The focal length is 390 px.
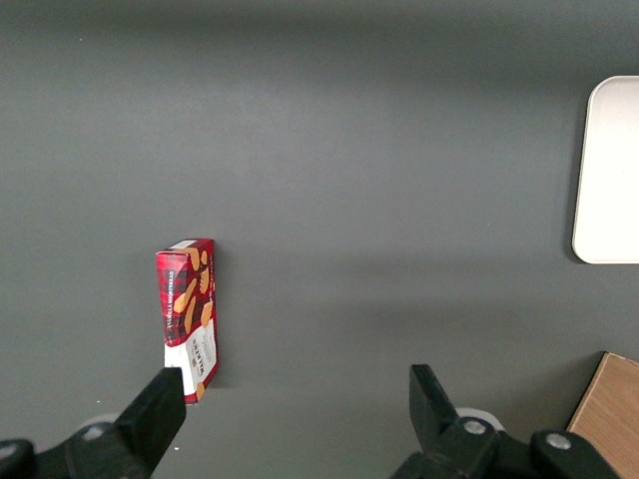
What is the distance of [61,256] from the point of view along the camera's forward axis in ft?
1.768

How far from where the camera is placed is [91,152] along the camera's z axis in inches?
20.47

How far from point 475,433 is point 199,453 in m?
0.610

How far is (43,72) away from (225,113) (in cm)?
24.0

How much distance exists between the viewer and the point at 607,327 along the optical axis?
57.2cm

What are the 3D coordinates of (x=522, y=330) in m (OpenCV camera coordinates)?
(0.296, 0.127, 0.569)

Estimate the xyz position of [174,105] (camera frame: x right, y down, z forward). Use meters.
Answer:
(-0.197, -0.186, 0.513)

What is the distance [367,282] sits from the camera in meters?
0.554

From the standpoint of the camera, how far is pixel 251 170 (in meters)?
0.527

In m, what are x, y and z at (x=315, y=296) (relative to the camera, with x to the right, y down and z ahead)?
(-0.010, 0.075, 0.557)

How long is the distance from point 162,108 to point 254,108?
122mm

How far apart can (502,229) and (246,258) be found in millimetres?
365

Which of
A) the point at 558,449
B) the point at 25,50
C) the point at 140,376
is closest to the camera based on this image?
the point at 558,449

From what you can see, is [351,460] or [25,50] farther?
[351,460]

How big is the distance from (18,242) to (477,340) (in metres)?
0.669

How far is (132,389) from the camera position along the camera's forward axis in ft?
1.982

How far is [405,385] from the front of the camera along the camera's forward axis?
0.613 metres

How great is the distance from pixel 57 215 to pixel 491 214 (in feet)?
1.980

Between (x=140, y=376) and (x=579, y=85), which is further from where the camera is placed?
(x=140, y=376)

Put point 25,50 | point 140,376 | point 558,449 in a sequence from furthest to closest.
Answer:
point 140,376 > point 25,50 > point 558,449

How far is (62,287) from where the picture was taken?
1.788ft

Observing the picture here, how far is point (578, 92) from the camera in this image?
1.705 ft
